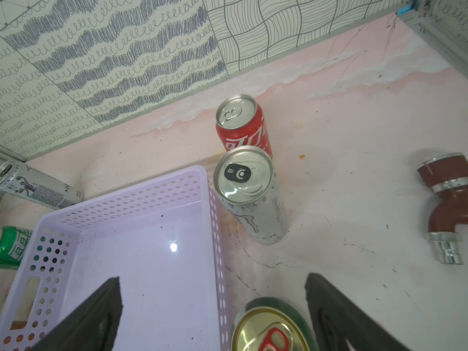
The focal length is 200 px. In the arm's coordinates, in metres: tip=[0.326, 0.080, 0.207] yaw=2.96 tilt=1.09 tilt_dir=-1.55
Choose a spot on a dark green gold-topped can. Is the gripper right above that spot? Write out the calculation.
Dark green gold-topped can: pixel (272, 331)
Where the gripper would land: (251, 299)
Gap right in the picture ≈ 0.014 m
Gap up in the picture ≈ -0.019 m
Picture right, in the arm's axes = (cos(yaw), sin(yaw)) = (cos(2.96), sin(2.96)) = (-0.984, 0.181)
Picture up, in the arm's axes = (-sin(yaw), cos(yaw)) = (-0.181, -0.984)
Move = gap right × picture right + gap up × picture up = 0.014 × (-0.984, 0.181) + (-0.019) × (-0.181, -0.984) = (-0.010, 0.021) m
New position = tip + move = (0.326, 0.080) + (-0.010, 0.021) = (0.316, 0.101) m
Distance to move = √((-0.010)² + 0.021²) = 0.023 m
Lined up (within 0.02 m)? 0.023 ≥ 0.02, so no
